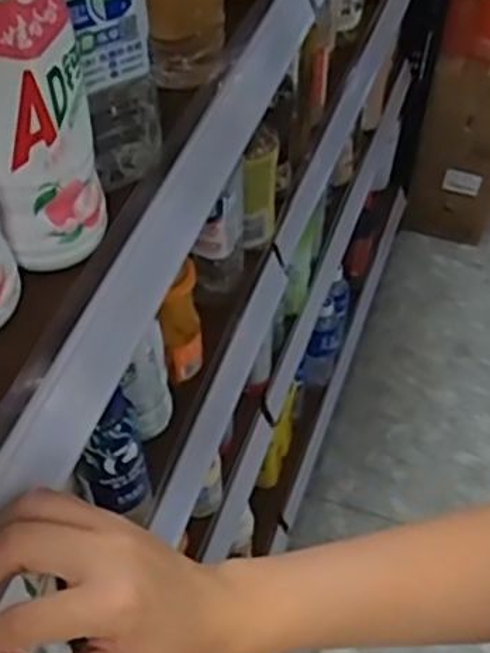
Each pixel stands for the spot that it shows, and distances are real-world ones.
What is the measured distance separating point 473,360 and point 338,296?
0.524 meters

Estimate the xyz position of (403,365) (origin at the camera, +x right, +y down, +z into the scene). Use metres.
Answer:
(0.353, 0.090, 1.872)

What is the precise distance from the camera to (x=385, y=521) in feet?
5.234

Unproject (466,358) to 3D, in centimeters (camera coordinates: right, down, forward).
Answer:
(49.5, 7.5, 188.4)

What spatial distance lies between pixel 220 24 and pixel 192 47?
23 millimetres

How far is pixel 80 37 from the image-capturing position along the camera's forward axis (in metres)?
0.416

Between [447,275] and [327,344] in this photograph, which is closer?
[327,344]

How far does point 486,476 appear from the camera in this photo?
1.697 metres

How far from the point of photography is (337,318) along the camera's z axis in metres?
1.501

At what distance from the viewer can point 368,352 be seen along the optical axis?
6.155ft

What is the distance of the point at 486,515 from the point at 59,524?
8.13 inches

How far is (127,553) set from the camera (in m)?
0.333

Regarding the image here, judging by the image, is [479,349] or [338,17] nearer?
[338,17]

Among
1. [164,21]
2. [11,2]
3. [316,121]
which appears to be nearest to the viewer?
[11,2]

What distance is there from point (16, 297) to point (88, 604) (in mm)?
170

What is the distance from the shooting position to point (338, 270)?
1.492 meters

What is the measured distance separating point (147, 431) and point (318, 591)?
1.146 feet

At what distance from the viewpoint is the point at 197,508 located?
100.9cm

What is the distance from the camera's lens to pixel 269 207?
0.872 meters

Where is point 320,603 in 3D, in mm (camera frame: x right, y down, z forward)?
(35, 130, 379)

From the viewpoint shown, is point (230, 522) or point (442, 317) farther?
point (442, 317)

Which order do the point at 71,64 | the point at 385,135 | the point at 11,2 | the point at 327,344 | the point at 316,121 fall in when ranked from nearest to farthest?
the point at 11,2
the point at 71,64
the point at 316,121
the point at 327,344
the point at 385,135

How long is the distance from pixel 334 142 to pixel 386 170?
2.027 feet
